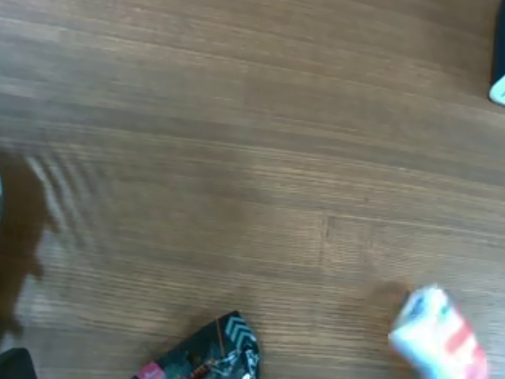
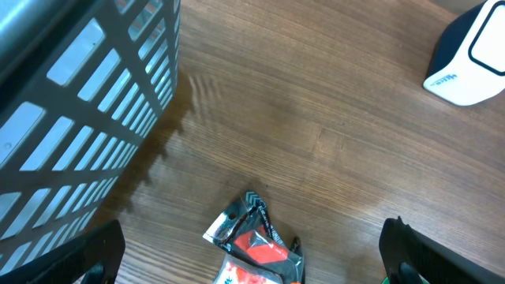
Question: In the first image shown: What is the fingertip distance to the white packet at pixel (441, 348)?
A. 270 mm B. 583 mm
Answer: A

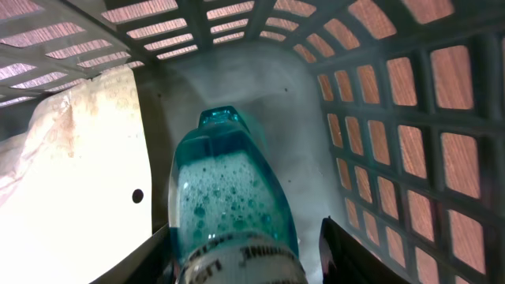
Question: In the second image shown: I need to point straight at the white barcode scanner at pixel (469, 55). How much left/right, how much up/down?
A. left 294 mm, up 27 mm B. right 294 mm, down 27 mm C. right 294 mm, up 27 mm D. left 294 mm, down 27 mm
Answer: C

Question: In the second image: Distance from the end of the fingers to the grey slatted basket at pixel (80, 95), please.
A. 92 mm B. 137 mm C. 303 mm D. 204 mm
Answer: A

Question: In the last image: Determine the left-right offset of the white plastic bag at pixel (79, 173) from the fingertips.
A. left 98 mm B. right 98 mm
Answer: A

